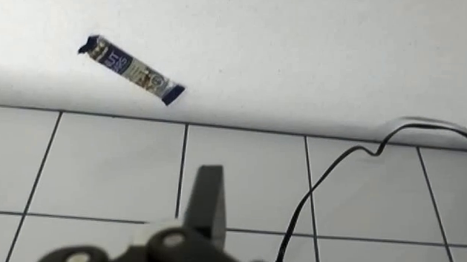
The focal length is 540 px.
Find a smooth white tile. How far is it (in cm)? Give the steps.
Pixel: (106, 168)
Edges: (44, 162), (180, 175)
Size in the image = √((180 − 44)² + (175 − 162)²) = 137 px
True size ≈ 19.8 cm
Depth = focal length × true size / size in the image = 540 × 19.8 / 137 = 78.0 cm
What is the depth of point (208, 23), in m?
0.771
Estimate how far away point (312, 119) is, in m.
0.909
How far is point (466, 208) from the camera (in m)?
0.873
